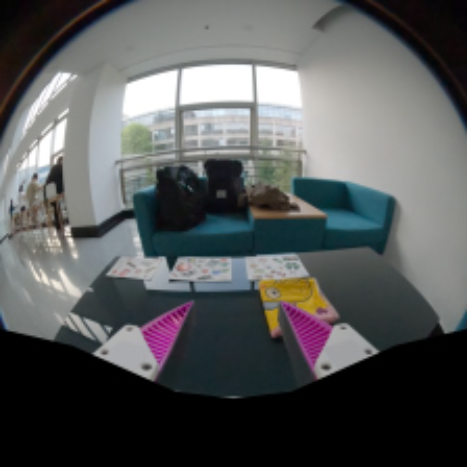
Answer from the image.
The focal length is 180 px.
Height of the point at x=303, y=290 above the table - 0.022 m
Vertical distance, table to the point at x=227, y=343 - 0.000 m
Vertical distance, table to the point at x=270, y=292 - 0.026 m
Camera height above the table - 0.354 m
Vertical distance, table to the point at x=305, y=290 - 0.021 m
